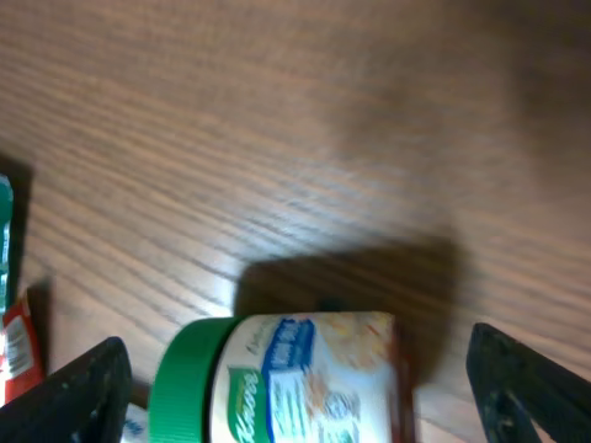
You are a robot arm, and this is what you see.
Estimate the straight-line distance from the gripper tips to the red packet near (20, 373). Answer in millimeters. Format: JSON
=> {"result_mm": 202}
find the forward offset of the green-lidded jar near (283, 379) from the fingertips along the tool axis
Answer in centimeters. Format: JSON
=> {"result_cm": 2.2}
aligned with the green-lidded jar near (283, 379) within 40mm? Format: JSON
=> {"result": true}
